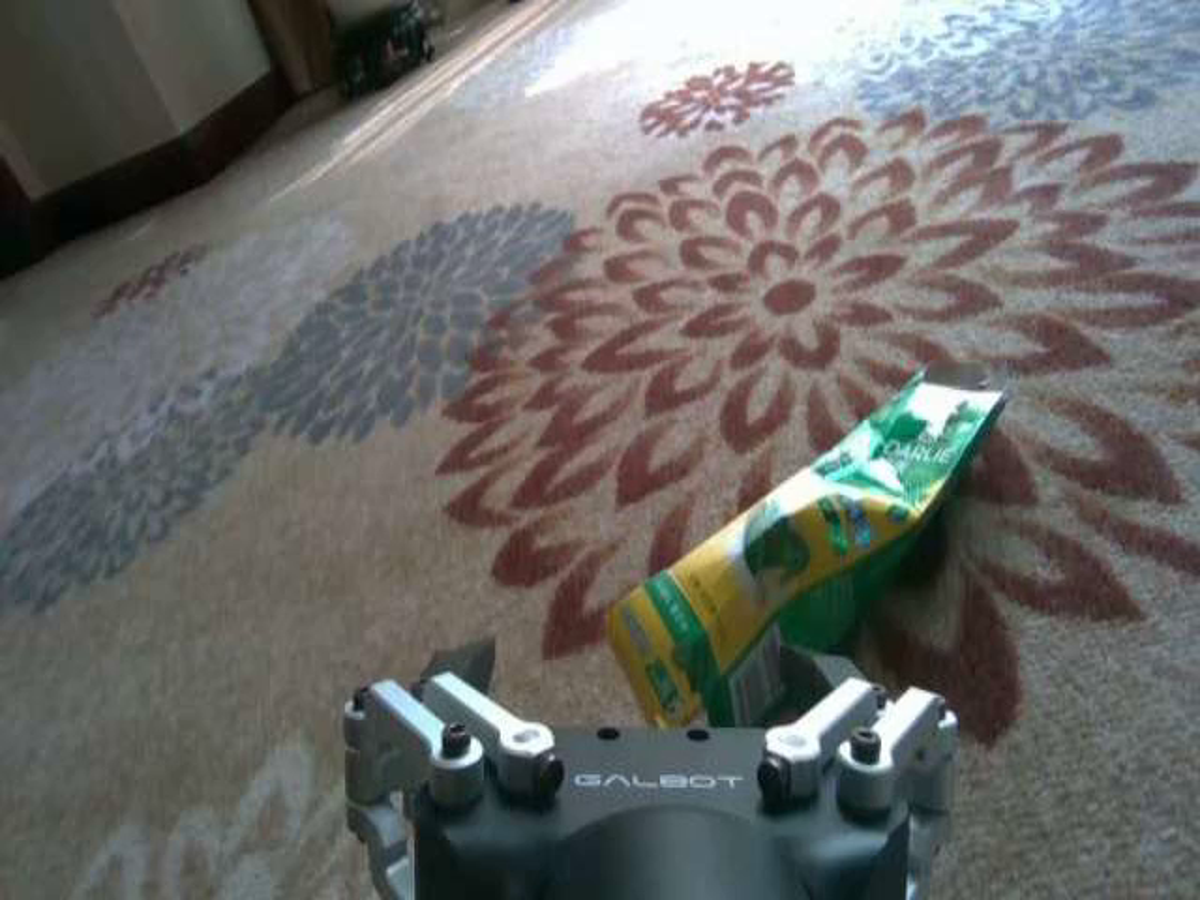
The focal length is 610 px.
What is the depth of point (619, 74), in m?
1.050
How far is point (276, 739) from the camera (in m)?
0.341
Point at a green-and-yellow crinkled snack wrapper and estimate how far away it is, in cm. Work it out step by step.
Position in the image: (810, 544)
Edge pixels: (638, 697), (985, 434)
Span in the image = sqrt((985 - 638)**2 + (697 - 434)**2) = 435 px
Actual span ~ 19.7 cm
Depth = focal length * actual span / span in the image = 610 * 19.7 / 435 = 27.6 cm
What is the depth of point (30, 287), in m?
1.336
